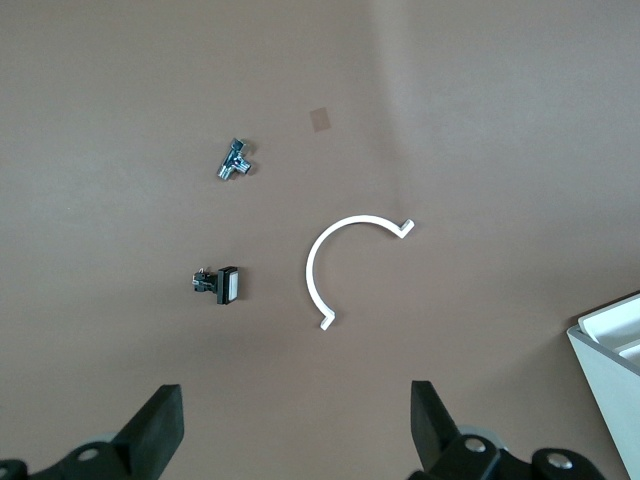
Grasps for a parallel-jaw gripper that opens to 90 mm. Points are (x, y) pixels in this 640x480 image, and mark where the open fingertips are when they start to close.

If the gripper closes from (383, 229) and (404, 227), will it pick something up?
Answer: No

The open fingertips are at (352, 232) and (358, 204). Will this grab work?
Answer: No

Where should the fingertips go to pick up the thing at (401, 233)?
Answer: [[389, 240], [392, 213]]

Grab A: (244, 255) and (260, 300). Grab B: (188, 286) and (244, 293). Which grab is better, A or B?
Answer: B

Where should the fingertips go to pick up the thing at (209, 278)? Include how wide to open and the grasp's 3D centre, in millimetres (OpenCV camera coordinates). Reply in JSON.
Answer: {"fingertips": [[216, 305], [217, 260]], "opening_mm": 67, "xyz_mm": [-154, 57, 564]}

